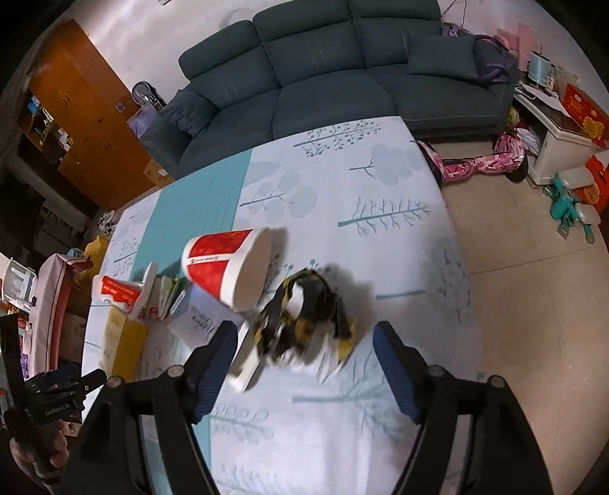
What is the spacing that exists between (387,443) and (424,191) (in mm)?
239

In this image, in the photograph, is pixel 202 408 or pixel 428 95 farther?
pixel 428 95

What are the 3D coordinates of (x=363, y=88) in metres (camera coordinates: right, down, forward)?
(0.280, -0.835, 0.869)

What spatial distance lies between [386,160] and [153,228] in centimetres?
39.1

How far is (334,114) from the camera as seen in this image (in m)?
0.839

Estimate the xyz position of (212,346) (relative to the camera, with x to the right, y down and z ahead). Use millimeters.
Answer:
(-39, 35, 88)

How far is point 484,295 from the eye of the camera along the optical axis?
666 millimetres

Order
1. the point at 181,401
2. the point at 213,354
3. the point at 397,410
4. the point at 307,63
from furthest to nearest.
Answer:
the point at 307,63, the point at 397,410, the point at 213,354, the point at 181,401

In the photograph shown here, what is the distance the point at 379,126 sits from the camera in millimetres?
283

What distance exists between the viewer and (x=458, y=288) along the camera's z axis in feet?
0.547

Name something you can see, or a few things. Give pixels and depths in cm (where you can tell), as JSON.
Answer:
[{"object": "tipped red paper cup", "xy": [228, 267], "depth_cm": 19.1}, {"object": "wooden cabinet", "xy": [88, 114]}, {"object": "pink hoverboard", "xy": [483, 164], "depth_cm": 77.8}, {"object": "crumpled black-and-yellow wrapper", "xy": [305, 312], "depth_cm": 14.7}, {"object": "dark teal sofa", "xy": [324, 76], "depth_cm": 106.3}]

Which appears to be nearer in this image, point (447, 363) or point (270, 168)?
point (447, 363)

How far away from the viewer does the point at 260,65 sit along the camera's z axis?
1.051 meters

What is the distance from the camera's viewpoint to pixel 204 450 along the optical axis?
0.165 metres

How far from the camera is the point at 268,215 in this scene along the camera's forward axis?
0.268m

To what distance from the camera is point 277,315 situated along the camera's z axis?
156 millimetres

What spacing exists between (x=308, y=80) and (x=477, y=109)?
3.159 ft

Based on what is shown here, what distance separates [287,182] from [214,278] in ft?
0.514
